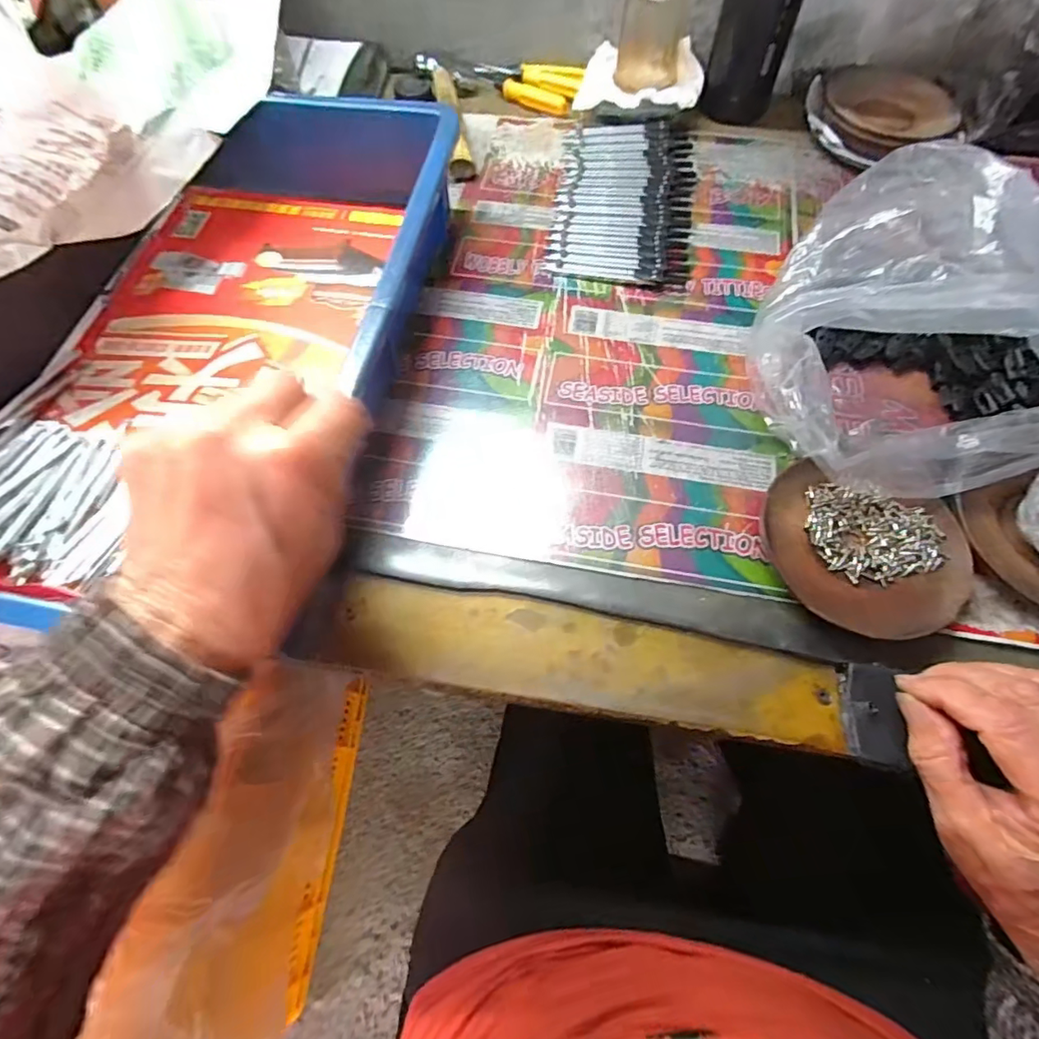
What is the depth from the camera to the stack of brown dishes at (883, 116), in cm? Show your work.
Edge pixels: (805, 116), (962, 116)
True size parallel to the image plane ≈ 14.8 cm
Size in pixels = 962 - 805 = 157 px
Focal length ≈ 520 px
Depth = focal length × true size / size in pixels = 520 × 14.8 / 157 = 49.0 cm
